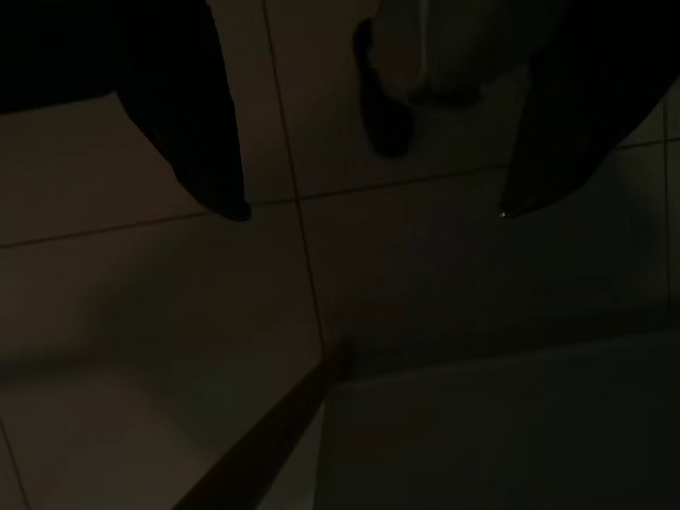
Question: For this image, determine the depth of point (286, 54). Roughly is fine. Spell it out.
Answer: sixty centimetres

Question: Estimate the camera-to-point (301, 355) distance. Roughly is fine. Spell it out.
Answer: sixty-eight centimetres

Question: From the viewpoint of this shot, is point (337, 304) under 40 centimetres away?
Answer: no

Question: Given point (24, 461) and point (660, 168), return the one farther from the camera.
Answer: point (24, 461)

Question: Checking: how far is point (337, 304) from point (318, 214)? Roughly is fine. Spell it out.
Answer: fourteen centimetres

